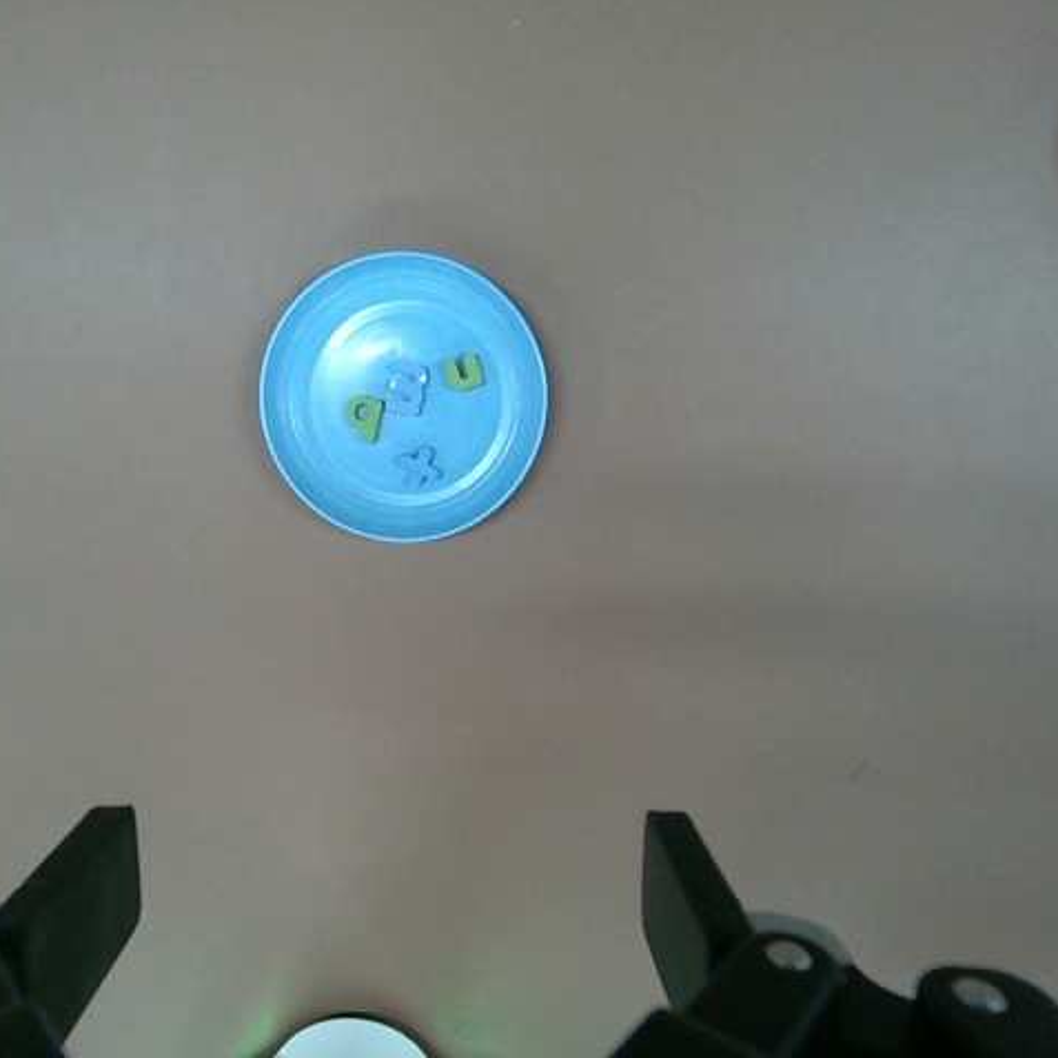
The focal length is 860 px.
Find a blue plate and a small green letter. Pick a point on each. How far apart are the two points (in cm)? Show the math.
Blue plate: pixel (404, 393), depth ≈ 61.2 cm
Small green letter: pixel (364, 409), depth ≈ 61.3 cm
Gap across the image ≈ 3.0 cm
Depth gap = 61.3 − 61.2 = 0.1 cm
Distance = √(gap across the image² + depth gap²) = √(3.0² + 0.1²) = 3.0 cm
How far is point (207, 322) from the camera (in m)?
0.610
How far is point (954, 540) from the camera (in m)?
0.629
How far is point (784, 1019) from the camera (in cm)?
9.3
